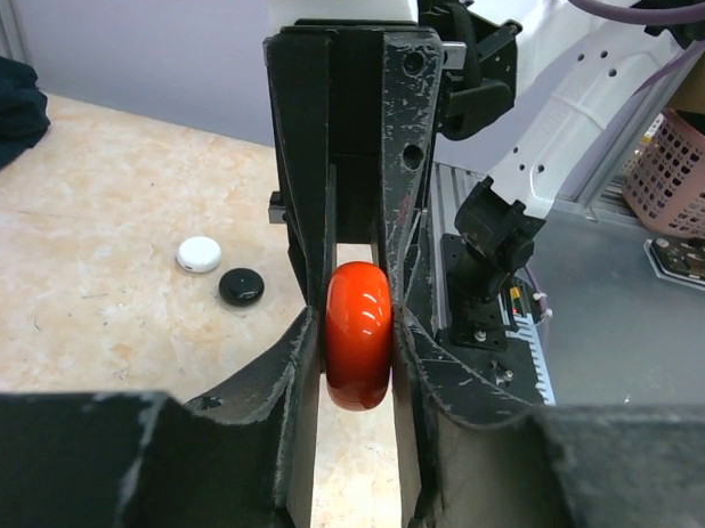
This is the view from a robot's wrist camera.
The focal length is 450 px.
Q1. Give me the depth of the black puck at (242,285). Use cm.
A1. 48.5 cm.

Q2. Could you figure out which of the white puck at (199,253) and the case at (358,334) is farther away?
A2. The white puck.

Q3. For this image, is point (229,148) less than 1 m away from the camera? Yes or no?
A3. Yes.

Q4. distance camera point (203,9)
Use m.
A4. 0.673 m.

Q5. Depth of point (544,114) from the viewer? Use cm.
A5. 43.8 cm.

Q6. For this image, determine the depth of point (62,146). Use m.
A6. 0.619 m.

